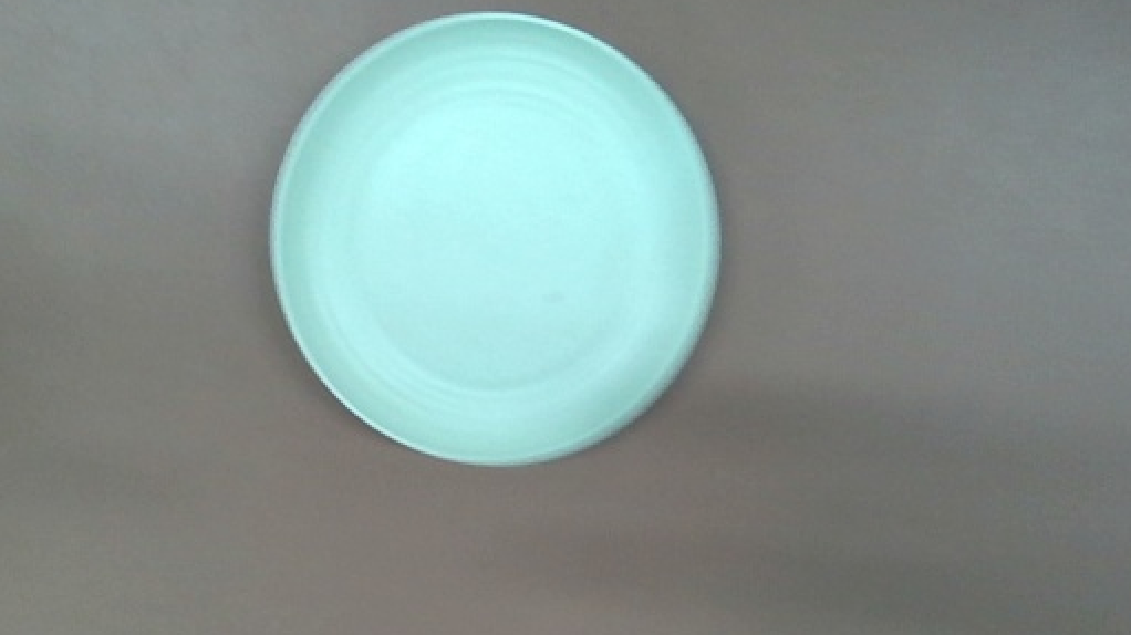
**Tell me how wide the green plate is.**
Approximately 230 millimeters.

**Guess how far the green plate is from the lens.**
Approximately 456 millimeters.

